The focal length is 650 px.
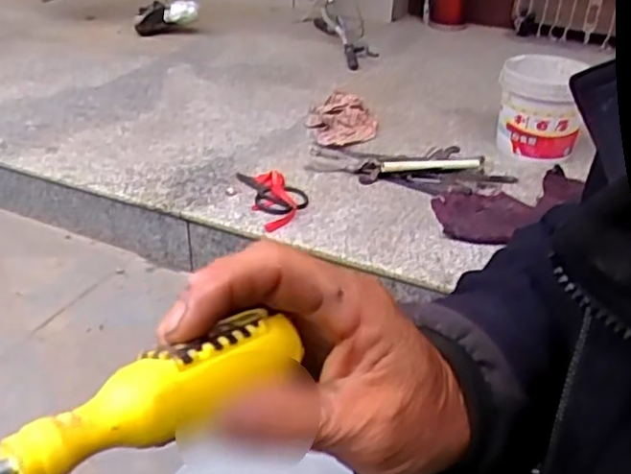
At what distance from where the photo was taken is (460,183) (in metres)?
1.276

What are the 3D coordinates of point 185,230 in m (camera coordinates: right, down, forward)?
(-0.253, -0.012, 1.273)

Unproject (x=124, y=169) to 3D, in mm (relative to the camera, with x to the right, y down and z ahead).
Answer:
(-398, -141, 1357)

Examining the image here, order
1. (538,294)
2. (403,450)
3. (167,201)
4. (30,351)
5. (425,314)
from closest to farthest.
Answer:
1. (403,450)
2. (425,314)
3. (538,294)
4. (30,351)
5. (167,201)

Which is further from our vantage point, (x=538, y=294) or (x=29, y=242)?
(x=29, y=242)

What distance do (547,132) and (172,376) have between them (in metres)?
1.234

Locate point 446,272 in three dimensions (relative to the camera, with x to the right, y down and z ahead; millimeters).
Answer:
(213, 59, 1065)

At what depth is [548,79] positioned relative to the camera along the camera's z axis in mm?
1271

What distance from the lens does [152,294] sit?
1274 mm

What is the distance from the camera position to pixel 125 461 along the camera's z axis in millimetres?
923

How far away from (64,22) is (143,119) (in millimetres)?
812

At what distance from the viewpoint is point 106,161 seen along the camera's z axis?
1.382 meters

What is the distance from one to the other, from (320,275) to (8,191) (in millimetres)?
1407

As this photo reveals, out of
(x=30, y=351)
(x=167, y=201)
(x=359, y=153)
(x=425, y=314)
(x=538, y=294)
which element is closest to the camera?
(x=425, y=314)

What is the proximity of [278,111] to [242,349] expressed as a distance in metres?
1.422

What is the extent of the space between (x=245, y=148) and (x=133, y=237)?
313 millimetres

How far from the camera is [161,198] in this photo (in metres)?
1.276

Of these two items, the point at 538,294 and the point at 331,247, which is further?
the point at 331,247

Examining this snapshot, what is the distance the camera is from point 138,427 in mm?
191

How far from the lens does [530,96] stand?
1.261 m

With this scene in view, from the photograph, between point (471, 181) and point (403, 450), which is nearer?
point (403, 450)

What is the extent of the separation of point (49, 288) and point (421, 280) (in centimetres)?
72.6

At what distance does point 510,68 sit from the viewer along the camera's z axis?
1.311m
